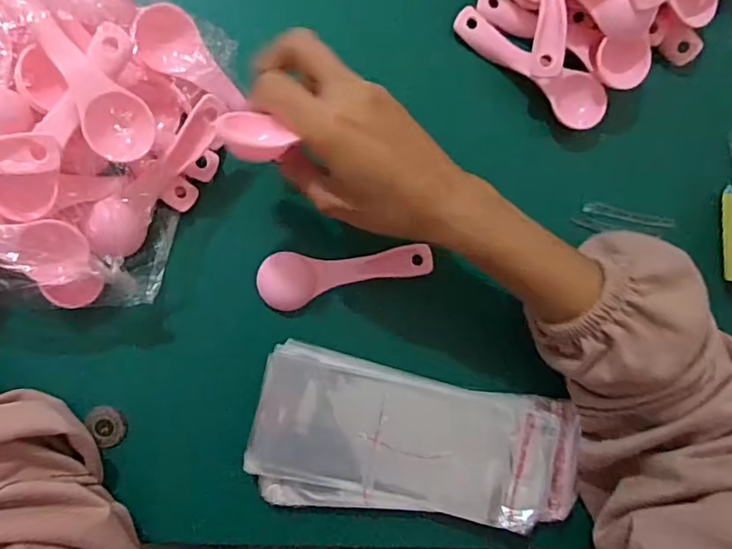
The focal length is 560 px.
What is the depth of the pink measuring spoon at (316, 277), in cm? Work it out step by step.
Opposite edges: (255, 282), (432, 271)
Actual size across the view ~ 11.5 cm
Size in the image = sqrt((432 - 255)**2 + (282 - 271)**2) = 177 px
Distance = focal length * actual size / size in the image = 560 * 11.5 / 177 = 36.4 cm
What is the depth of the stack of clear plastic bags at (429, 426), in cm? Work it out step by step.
Opposite edges: (253, 417), (576, 490)
Actual size across the view ~ 20.4 cm
Size in the image = sqrt((576 - 253)**2 + (490 - 417)**2) = 331 px
Distance = focal length * actual size / size in the image = 560 * 20.4 / 331 = 34.5 cm
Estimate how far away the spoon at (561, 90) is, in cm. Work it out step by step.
Opposite edges: (465, 6), (602, 120)
Actual size across the view ~ 11.7 cm
Size in the image = sqrt((602 - 465)**2 + (120 - 6)**2) = 178 px
Distance = focal length * actual size / size in the image = 560 * 11.7 / 178 = 36.8 cm
